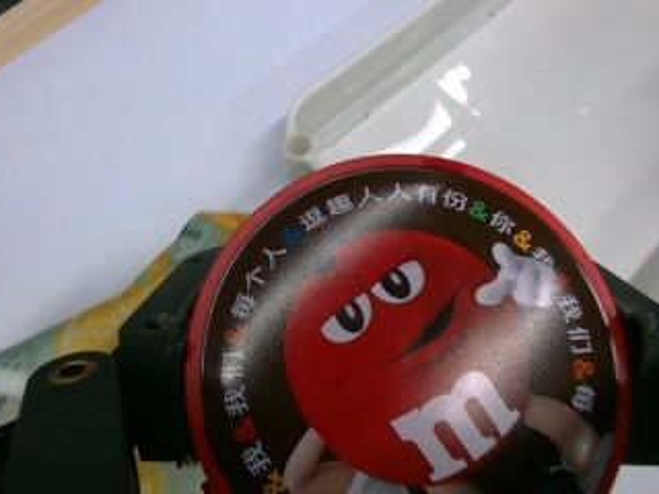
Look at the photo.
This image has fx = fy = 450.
- distance camera the round red-rimmed tin located at x=408, y=328
Measure in cm.
= 6.8
- The white table located at x=114, y=134 from the round red-rimmed tin located at x=408, y=328, distance? Measure in cm.
= 27.2
- What distance is the white table located at x=114, y=134 from the camera at? Measure in cm.
= 28.2
- Report the depth value at the spot at x=439, y=431. Measure in cm.
= 6.6
- What's the camera depth reading for the spot at x=379, y=215? Measure in cm.
= 7.0
- Tell me how far into the scene the spot at x=487, y=200 sits, measured from the camera. Measure in cm.
= 7.0
- For this image, is the camera closer to the spot at x=338, y=25 or not, when compared with the spot at x=478, y=457? Answer yes or no.
= no
- Camera-to-spot at x=17, y=178 range? Measure in cm.
= 27.3
